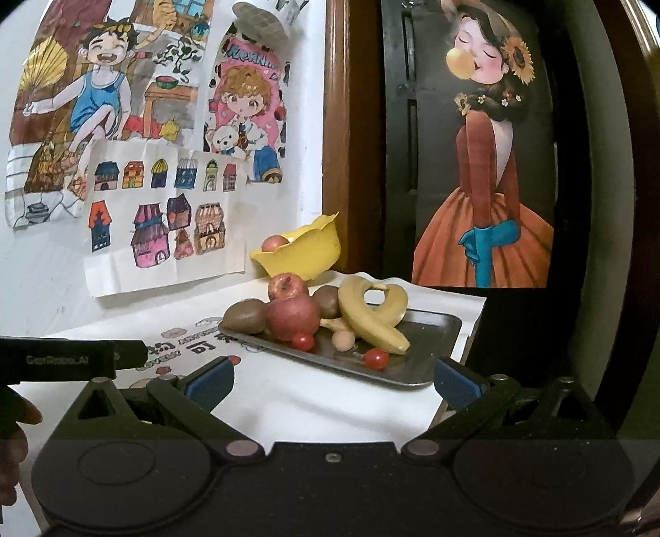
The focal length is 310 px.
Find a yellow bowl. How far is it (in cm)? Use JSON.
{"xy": [312, 250], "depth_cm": 60.3}
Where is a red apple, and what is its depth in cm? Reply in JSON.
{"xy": [285, 286], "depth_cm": 47.6}
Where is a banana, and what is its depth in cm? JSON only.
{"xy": [361, 317], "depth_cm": 36.1}
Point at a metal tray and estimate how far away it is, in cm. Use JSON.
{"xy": [432, 334], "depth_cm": 39.7}
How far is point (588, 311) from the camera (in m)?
1.100
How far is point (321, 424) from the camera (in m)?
0.238
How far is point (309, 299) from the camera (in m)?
0.387
